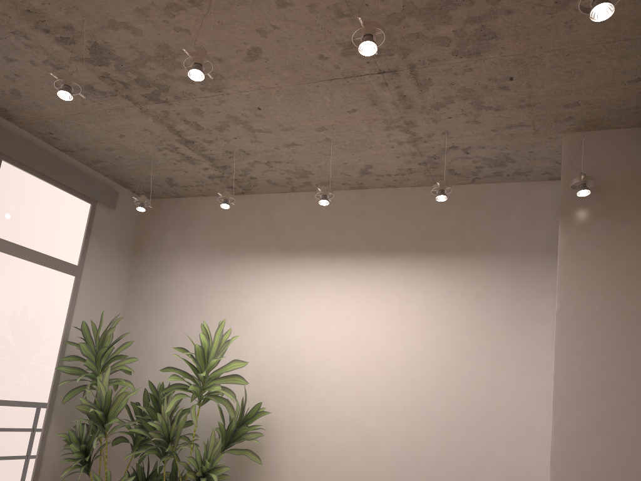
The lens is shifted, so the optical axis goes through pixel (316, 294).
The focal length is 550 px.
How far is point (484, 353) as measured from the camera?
405cm

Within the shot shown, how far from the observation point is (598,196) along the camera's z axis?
3.31 m

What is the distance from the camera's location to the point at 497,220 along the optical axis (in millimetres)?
4239

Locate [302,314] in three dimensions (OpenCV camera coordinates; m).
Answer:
(-0.12, 0.17, 4.71)

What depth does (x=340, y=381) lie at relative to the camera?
14.6ft

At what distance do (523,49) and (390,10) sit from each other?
0.71 metres

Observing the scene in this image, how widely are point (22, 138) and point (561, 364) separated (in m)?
4.30

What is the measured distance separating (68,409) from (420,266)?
3339mm

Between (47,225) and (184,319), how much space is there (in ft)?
4.64

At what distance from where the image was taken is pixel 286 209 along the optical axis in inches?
198

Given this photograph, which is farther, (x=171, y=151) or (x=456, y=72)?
(x=171, y=151)

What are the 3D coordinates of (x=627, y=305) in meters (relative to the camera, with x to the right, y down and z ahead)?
(1.75, 0.06, 3.12)

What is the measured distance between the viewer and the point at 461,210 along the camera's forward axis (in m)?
4.37

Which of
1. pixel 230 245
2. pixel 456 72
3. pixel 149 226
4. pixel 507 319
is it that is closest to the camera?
pixel 456 72

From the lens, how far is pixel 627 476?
2930 millimetres

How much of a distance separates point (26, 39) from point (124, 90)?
0.62 meters

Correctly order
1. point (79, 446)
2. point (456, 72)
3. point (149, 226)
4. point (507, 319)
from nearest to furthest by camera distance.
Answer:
point (456, 72) → point (507, 319) → point (79, 446) → point (149, 226)

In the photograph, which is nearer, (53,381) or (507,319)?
(507,319)

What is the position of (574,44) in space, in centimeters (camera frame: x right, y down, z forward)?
(125, -121, 268)

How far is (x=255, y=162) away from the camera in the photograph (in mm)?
4495

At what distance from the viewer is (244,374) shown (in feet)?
15.7

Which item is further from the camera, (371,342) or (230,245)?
(230,245)

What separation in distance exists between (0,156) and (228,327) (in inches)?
88.5
